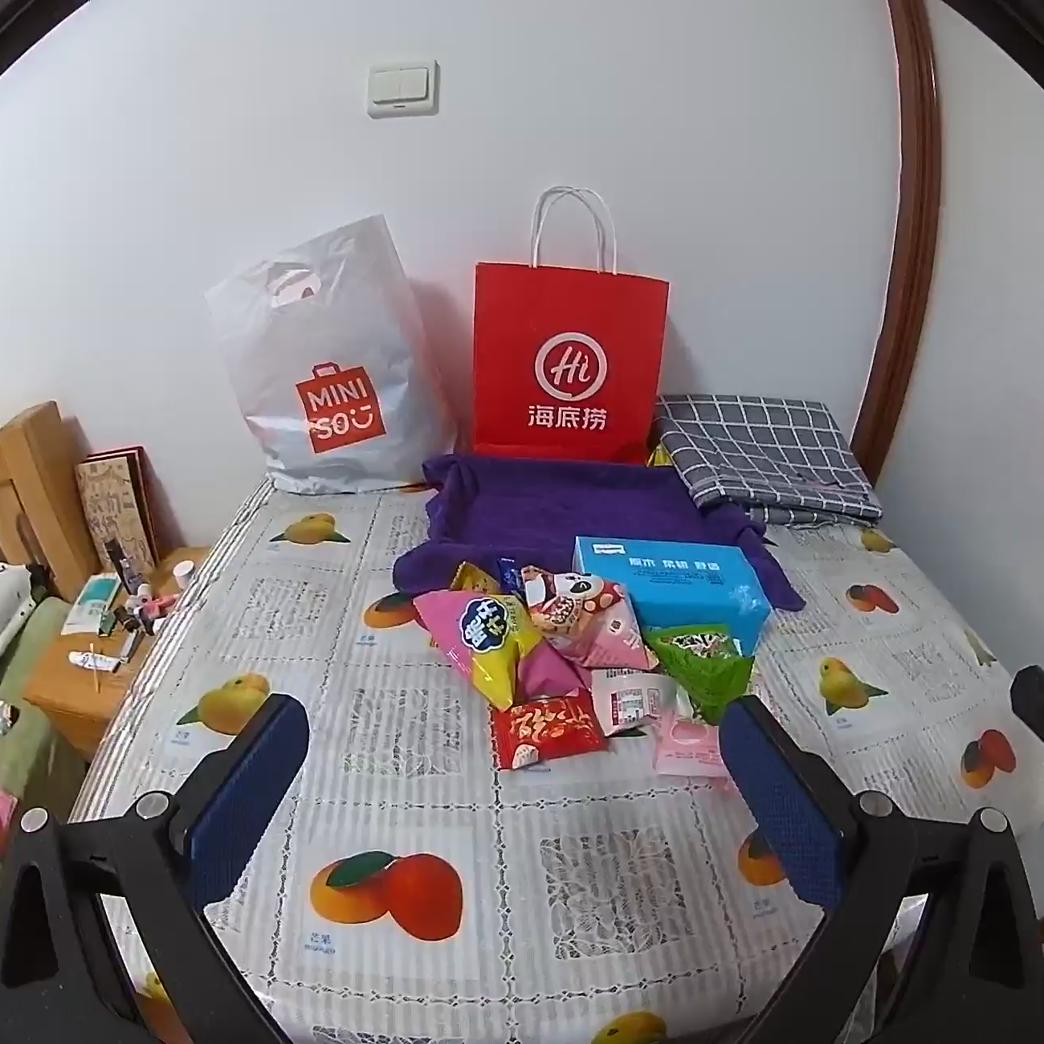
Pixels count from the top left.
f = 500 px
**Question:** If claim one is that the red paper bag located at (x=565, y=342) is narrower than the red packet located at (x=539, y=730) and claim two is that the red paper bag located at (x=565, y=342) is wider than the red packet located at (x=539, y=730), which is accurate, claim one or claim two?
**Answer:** claim two

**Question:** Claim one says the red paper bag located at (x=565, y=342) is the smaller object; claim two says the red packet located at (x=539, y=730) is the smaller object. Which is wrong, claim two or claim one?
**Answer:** claim one

